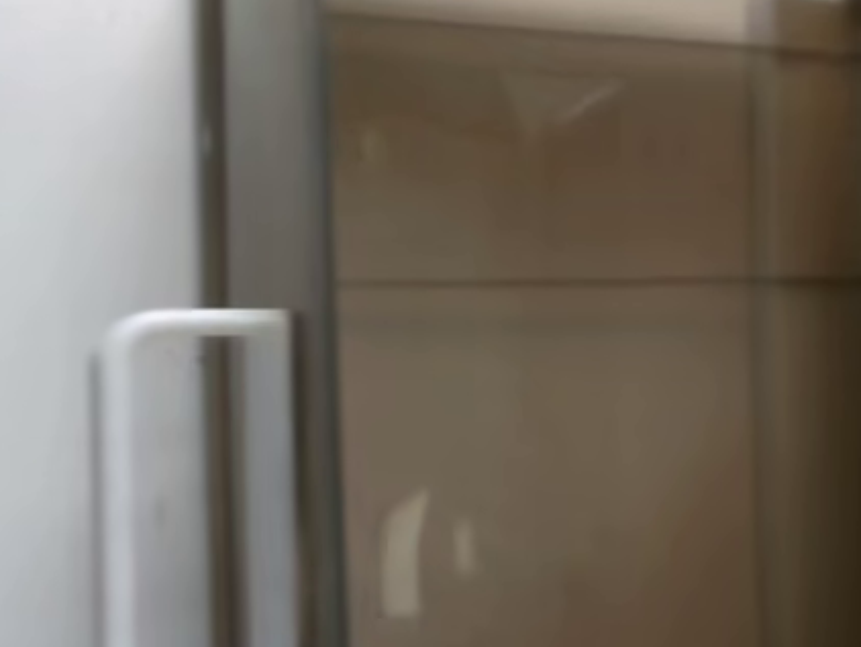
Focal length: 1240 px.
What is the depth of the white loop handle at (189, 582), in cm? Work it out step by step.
Actual size ≈ 3.5 cm
Endpoints: (102, 585), (296, 580)
Size in the image = √((296 − 102)² + (585 − 580)²) = 194 px
Distance from the camera = focal length × actual size / size in the image = 1240 × 3.5 / 194 = 22.4 cm
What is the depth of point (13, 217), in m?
0.282
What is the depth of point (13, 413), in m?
0.282
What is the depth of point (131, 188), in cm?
29.2
